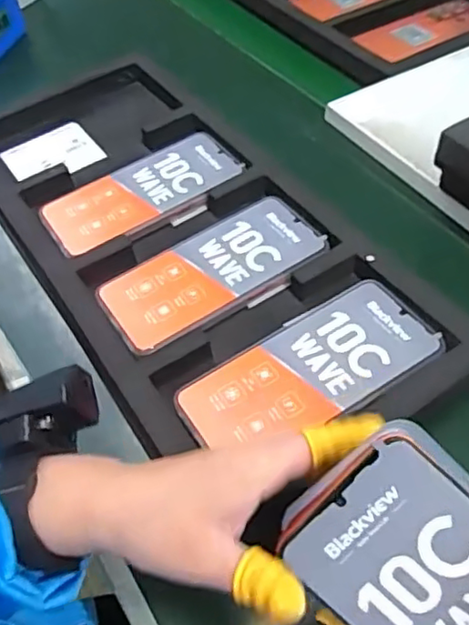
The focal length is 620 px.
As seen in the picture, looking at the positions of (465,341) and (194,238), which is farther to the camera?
(194,238)

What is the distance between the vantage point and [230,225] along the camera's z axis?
1.656 feet

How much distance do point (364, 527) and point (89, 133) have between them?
0.494 meters

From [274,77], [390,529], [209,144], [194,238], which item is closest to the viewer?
[390,529]

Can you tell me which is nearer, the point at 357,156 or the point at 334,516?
the point at 334,516

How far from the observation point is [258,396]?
1.331 ft

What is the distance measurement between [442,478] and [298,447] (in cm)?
6.3

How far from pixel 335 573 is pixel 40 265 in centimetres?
32.6

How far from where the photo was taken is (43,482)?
30.5cm

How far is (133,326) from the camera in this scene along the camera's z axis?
45.1 centimetres

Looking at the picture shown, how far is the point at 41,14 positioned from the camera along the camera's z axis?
81.0 centimetres

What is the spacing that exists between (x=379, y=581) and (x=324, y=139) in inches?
17.07

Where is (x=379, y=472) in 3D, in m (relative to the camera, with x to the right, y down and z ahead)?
(0.059, 0.066, 0.258)

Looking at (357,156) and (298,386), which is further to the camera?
(357,156)

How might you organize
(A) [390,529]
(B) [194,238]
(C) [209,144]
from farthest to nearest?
(C) [209,144] > (B) [194,238] > (A) [390,529]

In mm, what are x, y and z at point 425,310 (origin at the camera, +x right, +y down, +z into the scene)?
(132, -1, 434)

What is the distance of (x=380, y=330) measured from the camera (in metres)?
0.428

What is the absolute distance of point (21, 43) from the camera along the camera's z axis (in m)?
0.759

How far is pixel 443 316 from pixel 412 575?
20.9 cm

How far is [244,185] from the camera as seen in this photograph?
0.526 metres

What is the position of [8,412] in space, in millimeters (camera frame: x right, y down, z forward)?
(-124, 55, 334)

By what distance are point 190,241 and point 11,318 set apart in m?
0.156

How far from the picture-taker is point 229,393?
1.336 ft
